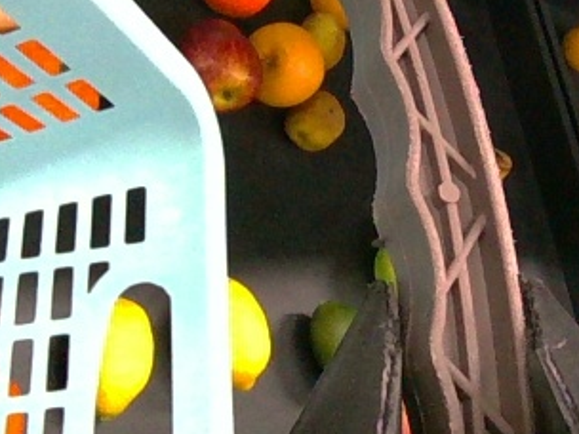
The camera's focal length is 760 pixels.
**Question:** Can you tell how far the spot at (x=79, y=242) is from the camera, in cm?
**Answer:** I'd say 31cm.

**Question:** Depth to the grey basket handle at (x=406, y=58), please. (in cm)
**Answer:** 10cm from the camera.

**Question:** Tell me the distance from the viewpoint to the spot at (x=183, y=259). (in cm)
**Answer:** The depth is 28cm.

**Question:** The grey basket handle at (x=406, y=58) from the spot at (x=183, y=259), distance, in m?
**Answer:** I'd say 0.19m.

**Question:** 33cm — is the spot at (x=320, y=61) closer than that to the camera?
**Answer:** no

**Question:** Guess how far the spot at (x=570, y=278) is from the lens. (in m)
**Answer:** The camera is 0.98m from the spot at (x=570, y=278).

